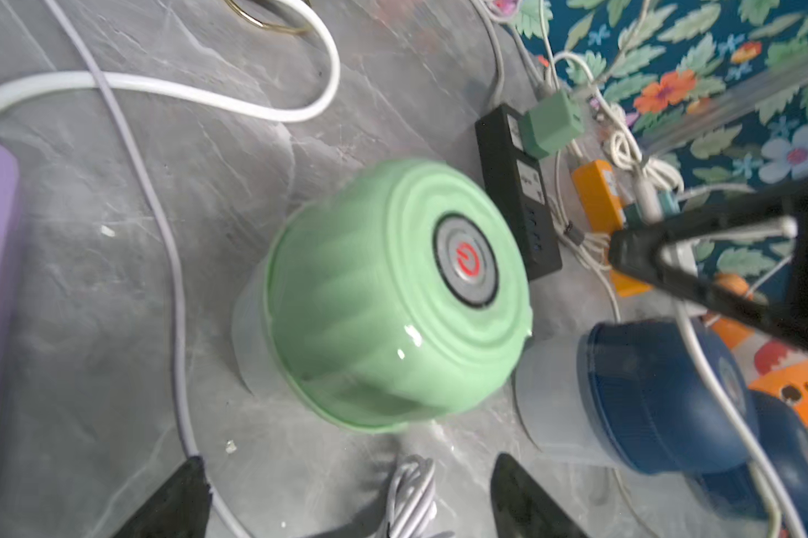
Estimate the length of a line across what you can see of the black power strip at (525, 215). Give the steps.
Real size ≈ 15.6 cm
Opposite edges: (489, 113), (546, 274)
Apparent size = √((546 − 489)² + (274 − 113)²) = 171 px
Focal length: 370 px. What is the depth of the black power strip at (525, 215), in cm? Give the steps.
Depth = focal length × real size / apparent size = 370 × 15.6 / 171 = 33.8 cm
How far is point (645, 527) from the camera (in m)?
0.320
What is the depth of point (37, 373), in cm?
13.4
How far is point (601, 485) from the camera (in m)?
0.305
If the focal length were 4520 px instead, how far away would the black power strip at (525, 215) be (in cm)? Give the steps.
Depth = focal length × real size / apparent size = 4520 × 15.6 / 171 = 412.4 cm
